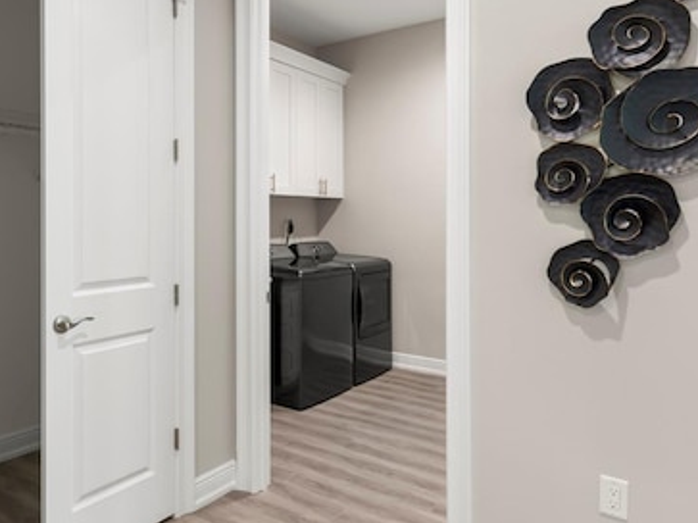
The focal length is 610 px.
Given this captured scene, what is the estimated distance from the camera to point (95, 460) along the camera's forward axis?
2.12 metres

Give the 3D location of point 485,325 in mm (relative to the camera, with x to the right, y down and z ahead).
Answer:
(441, 208, 2162)

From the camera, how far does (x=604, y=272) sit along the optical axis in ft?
6.40

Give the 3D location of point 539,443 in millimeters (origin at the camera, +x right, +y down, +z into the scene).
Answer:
(582, 564, 2100)

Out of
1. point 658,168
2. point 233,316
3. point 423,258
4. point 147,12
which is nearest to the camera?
point 658,168

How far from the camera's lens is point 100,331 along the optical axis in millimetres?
2108

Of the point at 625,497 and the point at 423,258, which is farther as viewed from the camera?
the point at 423,258

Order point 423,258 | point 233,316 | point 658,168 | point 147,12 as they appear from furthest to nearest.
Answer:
point 423,258
point 233,316
point 147,12
point 658,168

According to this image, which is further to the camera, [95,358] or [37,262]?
[37,262]

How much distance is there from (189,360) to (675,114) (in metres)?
1.89

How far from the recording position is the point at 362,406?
421cm

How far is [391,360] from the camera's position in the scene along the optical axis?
5.26 m

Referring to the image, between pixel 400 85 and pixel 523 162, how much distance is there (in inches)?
127

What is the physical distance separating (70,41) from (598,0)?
1686mm

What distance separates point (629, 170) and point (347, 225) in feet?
11.9

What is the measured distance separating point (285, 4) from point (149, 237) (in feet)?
8.85

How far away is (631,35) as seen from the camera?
72.6 inches

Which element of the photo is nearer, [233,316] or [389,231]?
[233,316]

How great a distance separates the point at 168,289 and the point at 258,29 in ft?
4.07

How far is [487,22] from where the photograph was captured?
2071 millimetres

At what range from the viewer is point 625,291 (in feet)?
6.40

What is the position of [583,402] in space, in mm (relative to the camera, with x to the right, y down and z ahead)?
(693, 419, 2027)

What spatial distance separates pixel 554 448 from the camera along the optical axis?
6.82 feet
